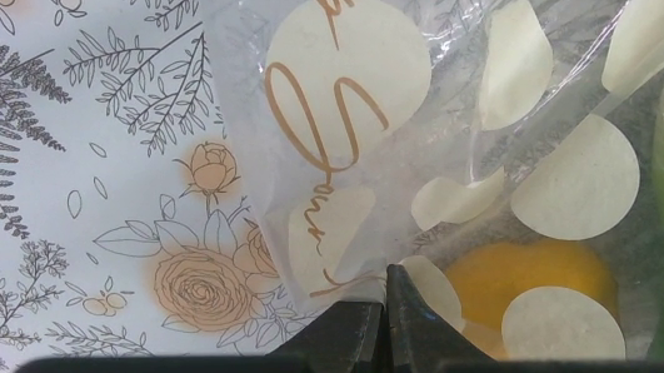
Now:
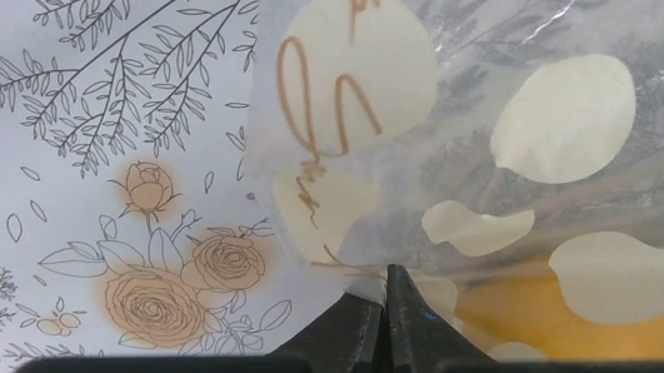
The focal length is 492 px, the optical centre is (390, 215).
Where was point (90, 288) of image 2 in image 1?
[141, 268]
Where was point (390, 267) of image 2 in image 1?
on the gripper
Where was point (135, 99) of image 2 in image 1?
[211, 80]
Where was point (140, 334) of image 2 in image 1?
[185, 317]
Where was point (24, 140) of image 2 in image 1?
[96, 116]
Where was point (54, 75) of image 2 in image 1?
[135, 53]
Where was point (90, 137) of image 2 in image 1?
[162, 115]
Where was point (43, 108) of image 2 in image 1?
[119, 85]
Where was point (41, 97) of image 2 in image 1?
[120, 74]
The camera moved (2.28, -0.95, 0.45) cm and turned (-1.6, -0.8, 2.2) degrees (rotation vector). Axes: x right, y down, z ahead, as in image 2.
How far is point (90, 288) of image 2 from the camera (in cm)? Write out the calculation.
In image 1: (141, 268)
Lens distortion: small
With the camera's turn undone = (141, 268) rotated by (1.6, 0.8, -2.2) degrees = (152, 263)
Parallax in x = 152 - 90 = 62 px
Pixels from centre = 152 - 390 = -238 px
Depth = (focal length · move right - pixels from centre · move ahead) / parallax = (492 · 2.28 - (-238) · 0.45) / 62 = (1121.76 - (-107.1)) / 62 = 1228.86 / 62 = 19.8 cm
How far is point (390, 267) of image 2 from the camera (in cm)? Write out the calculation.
In image 1: it moves with the camera, so can't triangulate
Depth by eye ≈ 13.6 cm
